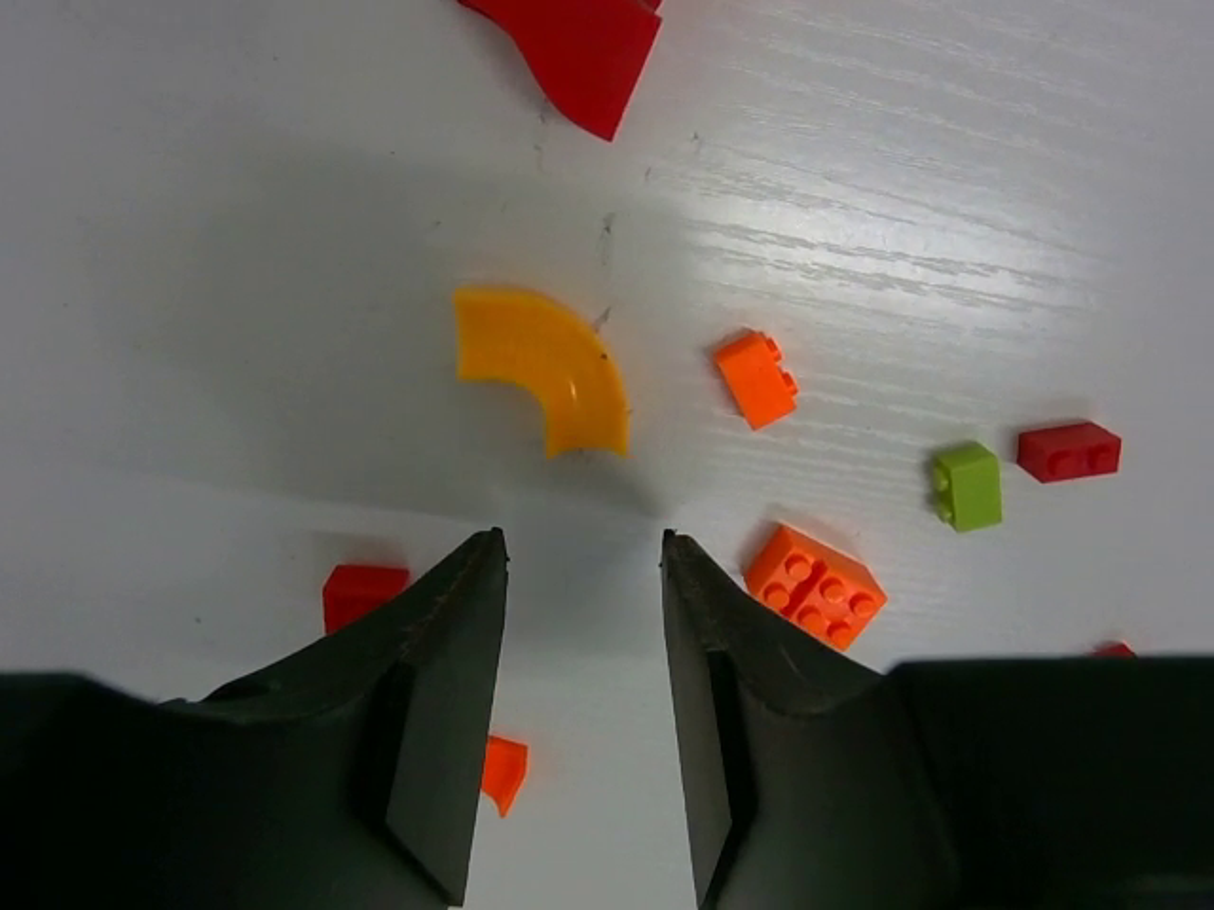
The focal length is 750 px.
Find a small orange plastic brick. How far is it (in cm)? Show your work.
Position in the image: (803, 579)
Opposite edges: (763, 552), (870, 620)
Size in the image = √((870 − 763)² + (620 − 552)²) = 127 px
Actual size ≈ 2.7 cm
Depth = focal length × actual size ÷ size in the image = 750 × 2.7 ÷ 127 = 15.9 cm
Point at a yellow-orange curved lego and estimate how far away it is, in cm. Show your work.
Position in the image: (520, 340)
Opposite edges: (459, 372), (617, 368)
Size in the image = √((617 − 459)² + (372 − 368)²) = 158 px
Actual size ≈ 3.1 cm
Depth = focal length × actual size ÷ size in the image = 750 × 3.1 ÷ 158 = 14.7 cm
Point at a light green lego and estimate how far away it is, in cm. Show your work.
Position in the image: (968, 491)
Opposite edges: (963, 447), (972, 529)
Size in the image = √((972 − 963)² + (529 − 447)²) = 82 px
Actual size ≈ 1.8 cm
Depth = focal length × actual size ÷ size in the image = 750 × 1.8 ÷ 82 = 16.5 cm
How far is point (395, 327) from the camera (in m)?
0.142
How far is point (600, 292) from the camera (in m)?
0.141
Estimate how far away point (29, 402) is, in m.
0.145
